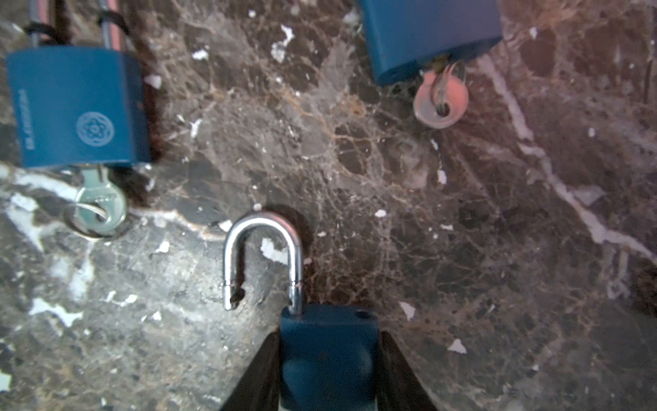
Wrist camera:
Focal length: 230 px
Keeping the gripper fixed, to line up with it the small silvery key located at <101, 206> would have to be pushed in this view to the right.
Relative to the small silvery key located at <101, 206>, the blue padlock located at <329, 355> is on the right in the image.
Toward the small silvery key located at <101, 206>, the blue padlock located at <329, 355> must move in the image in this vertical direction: up.
